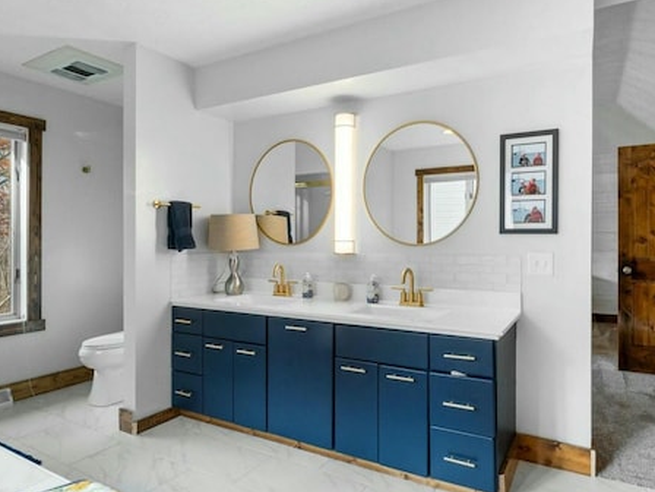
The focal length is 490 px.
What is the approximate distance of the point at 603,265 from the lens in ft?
20.8

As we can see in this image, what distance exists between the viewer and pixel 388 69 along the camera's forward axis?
2.60 meters

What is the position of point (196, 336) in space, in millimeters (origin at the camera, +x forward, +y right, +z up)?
(3251, -855, -585)

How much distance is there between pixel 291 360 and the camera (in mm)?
2828

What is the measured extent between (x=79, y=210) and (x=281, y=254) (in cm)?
186

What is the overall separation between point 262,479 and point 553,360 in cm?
164

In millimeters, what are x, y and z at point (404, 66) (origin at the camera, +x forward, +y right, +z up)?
(2548, 413, 962)

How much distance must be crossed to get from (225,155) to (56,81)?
1446 mm

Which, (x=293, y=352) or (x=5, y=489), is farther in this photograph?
(x=293, y=352)

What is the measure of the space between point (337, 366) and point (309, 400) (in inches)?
11.3

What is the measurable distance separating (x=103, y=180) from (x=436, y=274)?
10.0 ft

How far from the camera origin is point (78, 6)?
257 cm

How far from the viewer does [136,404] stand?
10.3 ft

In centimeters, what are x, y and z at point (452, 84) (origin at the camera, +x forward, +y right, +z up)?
(285, 75, 97)

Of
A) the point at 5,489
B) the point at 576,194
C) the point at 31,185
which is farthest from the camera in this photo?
the point at 31,185

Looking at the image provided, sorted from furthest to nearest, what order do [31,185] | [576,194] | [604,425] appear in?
[31,185]
[604,425]
[576,194]

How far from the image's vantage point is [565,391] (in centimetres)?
258

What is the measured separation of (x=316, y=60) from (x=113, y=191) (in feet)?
8.17

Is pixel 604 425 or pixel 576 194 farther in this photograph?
pixel 604 425

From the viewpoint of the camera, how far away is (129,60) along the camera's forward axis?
10.2ft

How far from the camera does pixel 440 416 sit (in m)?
2.35

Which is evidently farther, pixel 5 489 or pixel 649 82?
pixel 649 82

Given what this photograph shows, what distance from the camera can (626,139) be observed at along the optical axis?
590 cm
